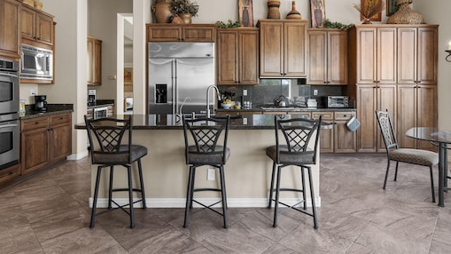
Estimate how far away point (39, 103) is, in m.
4.391
